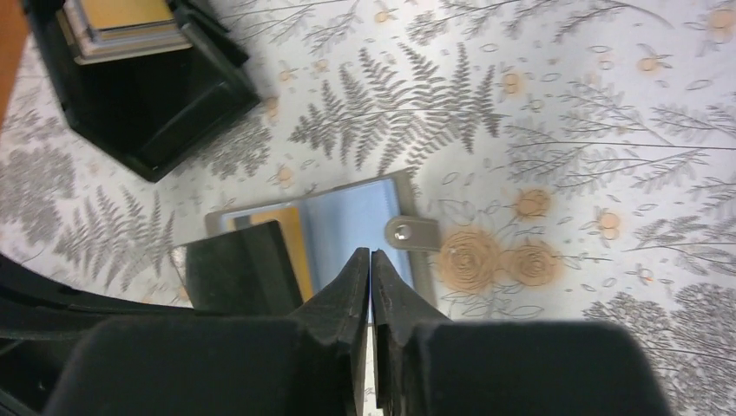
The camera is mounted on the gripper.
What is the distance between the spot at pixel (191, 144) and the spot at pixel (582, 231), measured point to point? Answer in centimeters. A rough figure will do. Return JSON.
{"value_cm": 28}
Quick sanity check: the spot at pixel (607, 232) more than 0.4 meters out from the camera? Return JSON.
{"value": false}
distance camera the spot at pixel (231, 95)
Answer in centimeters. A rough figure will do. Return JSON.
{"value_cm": 27}
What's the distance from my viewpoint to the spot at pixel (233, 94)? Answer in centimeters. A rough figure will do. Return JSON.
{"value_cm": 27}
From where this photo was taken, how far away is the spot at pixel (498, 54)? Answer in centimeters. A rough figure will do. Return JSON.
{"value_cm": 25}
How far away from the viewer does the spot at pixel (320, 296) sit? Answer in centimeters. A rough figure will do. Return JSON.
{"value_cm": 9}
